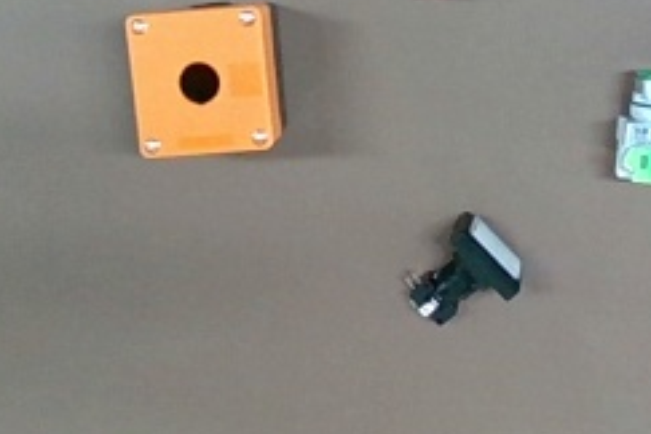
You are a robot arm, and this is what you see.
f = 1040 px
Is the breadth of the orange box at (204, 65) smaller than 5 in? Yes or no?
Yes.
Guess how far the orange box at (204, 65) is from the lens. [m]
The orange box at (204, 65) sits about 0.553 m away.
